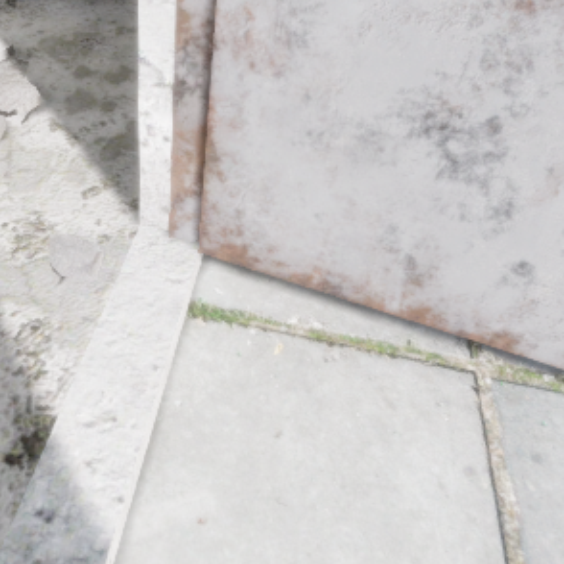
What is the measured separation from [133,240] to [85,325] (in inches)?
13.3

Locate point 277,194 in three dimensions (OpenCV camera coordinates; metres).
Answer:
(-0.02, -0.23, 1.58)

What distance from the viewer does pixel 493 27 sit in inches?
46.3

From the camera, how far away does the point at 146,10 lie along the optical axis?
4.42 feet

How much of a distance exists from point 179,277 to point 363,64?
30.5 inches

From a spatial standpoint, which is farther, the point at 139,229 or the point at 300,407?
the point at 139,229

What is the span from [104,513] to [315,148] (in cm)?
91

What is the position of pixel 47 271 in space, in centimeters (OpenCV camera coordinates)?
(-66, -3, 166)

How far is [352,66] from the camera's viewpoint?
1290mm

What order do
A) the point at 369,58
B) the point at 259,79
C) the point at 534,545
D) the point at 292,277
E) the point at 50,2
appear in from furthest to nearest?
the point at 50,2, the point at 292,277, the point at 534,545, the point at 259,79, the point at 369,58

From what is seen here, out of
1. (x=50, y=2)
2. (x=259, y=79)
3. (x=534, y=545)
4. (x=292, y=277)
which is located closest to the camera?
(x=259, y=79)

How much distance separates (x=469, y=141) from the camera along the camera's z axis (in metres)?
1.35

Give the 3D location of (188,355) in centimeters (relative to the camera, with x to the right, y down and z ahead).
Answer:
(-26, 19, 167)

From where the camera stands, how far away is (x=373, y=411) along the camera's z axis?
65.3 inches

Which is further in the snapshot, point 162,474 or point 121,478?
point 162,474

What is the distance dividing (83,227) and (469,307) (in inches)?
42.8

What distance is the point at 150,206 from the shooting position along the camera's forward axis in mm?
1786

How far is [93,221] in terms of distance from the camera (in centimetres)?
182

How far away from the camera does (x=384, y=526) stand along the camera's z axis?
1.47 metres

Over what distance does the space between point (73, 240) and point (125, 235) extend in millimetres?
160

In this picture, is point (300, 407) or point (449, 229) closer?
point (449, 229)

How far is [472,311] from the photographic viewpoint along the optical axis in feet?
5.48

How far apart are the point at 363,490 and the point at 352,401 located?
0.22 metres
